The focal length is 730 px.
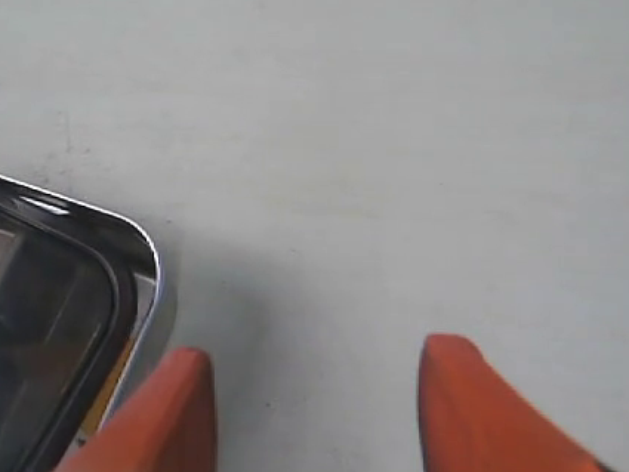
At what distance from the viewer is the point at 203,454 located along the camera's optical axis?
0.11 metres

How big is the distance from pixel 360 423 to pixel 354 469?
22 mm

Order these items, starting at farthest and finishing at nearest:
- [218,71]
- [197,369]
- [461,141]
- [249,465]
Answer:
[218,71]
[461,141]
[249,465]
[197,369]

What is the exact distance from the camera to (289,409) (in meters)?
0.39

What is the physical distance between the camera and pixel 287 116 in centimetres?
44.8

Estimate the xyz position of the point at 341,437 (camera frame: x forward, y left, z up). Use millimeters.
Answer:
(378, -14, -102)

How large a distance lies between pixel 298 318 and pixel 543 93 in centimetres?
19.6

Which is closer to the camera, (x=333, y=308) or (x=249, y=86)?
(x=333, y=308)

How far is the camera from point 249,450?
38.1 cm

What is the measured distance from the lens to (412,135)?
432mm

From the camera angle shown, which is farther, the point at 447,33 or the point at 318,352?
the point at 447,33

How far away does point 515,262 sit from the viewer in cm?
39.7

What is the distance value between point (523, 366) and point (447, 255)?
0.229 feet

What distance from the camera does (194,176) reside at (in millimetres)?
441

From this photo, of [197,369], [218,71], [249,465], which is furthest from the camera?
[218,71]

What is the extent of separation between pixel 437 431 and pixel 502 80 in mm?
363

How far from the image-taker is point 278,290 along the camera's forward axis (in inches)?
16.10

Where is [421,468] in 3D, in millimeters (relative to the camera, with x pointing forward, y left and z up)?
(368, -53, -115)

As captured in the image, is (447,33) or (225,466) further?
(447,33)

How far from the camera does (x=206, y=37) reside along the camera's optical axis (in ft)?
1.56

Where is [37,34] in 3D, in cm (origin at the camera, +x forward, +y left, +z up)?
(49.4, 18.9, 13.7)

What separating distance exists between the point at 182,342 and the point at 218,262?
0.160 ft

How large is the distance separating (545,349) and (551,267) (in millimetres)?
45
